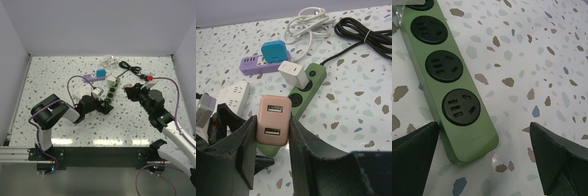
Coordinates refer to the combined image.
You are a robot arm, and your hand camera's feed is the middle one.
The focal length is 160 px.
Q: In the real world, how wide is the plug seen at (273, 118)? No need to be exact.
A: about 25 mm
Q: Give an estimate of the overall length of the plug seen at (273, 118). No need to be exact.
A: about 39 mm
